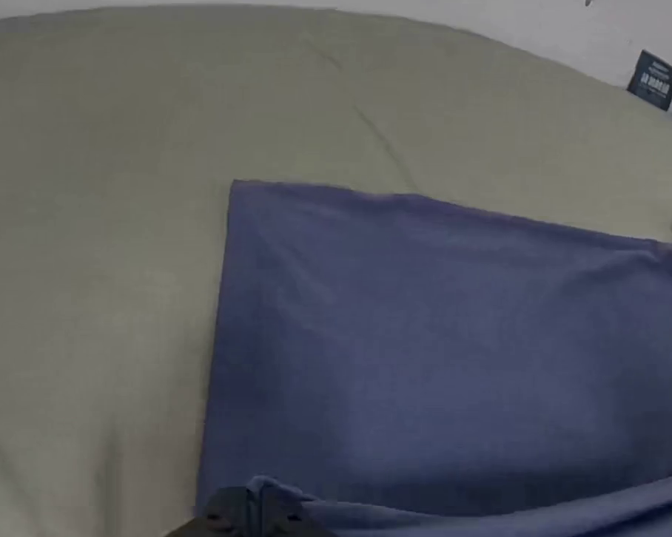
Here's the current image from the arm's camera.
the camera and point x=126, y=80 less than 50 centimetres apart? Yes
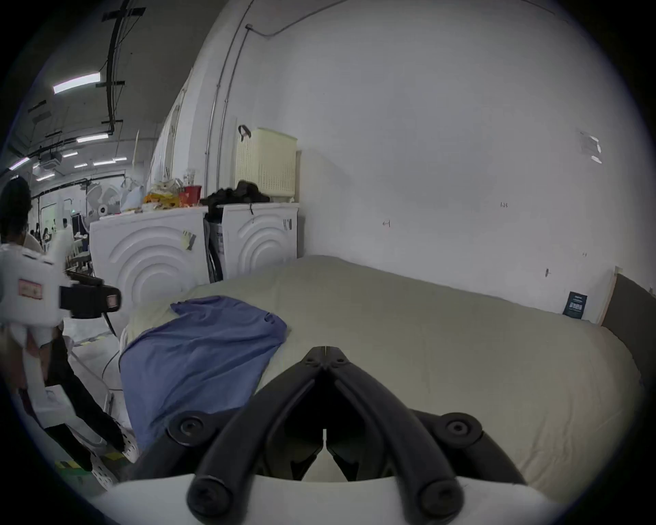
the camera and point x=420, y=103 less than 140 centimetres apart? Yes
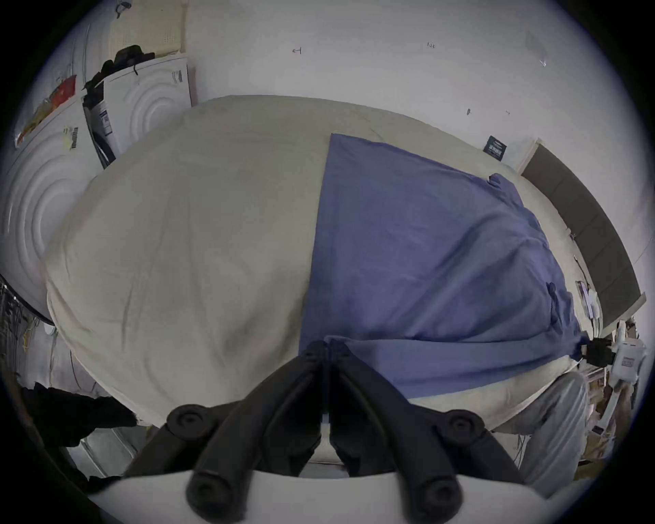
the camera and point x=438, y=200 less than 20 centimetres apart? No
